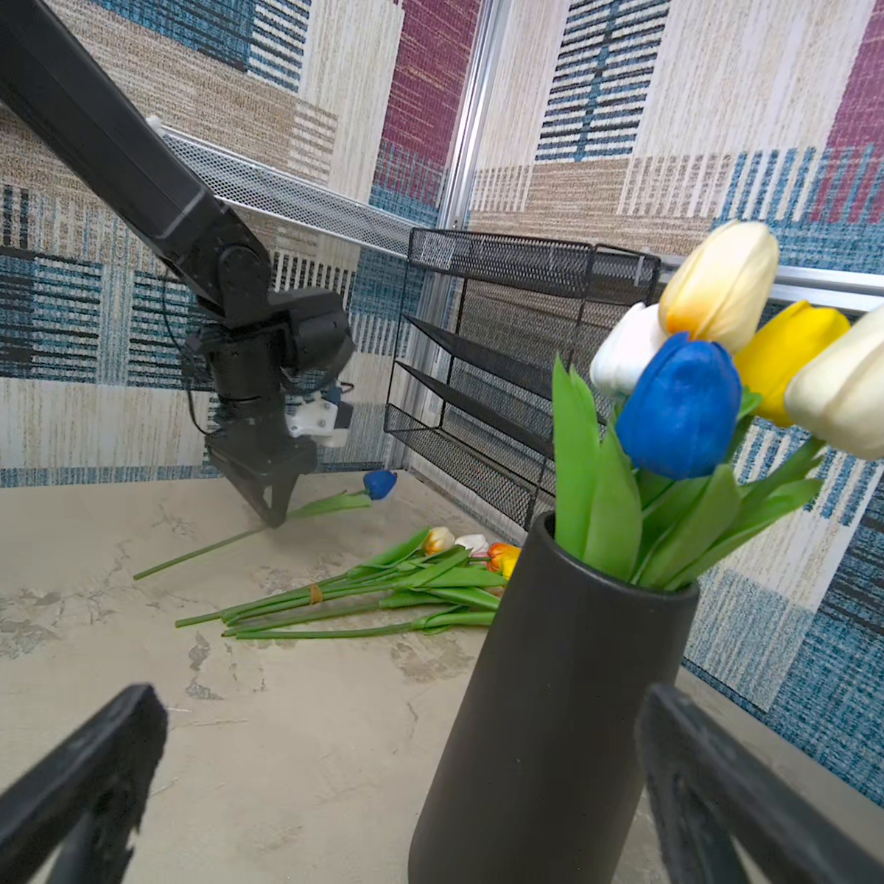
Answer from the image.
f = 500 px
Q1. Should a rope on the white tulip seen at x=868, y=394 be pulled rightwards to centre it in the frame? Format: JSON
A1. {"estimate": "no"}

Q2. Would the blue tulip seen at x=676, y=421 have to shift left in the image to move horizontally toward the white tulip seen at x=868, y=394? Format: JSON
A2. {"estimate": "no"}

Q3. Cropping away the upper part of the picture bit by bit, which of the white tulip seen at x=868, y=394 or the black vase is the last to remain? Format: JSON
A3. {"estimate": "the black vase"}

Q4. From the camera's view, which way should the blue tulip seen at x=676, y=421 not be slid if it is meant to get closer to the black vase sideways: left or right? Format: JSON
A4. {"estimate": "right"}

Q5. After rotating the image 180 degrees, would the black vase be shown higher than the white tulip seen at x=868, y=394? Format: JSON
A5. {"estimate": "yes"}

Q6. If an ultrasonic sensor beside the lens pinged both, which echo would return last: the black vase or the white tulip seen at x=868, y=394? Format: JSON
A6. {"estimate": "the black vase"}

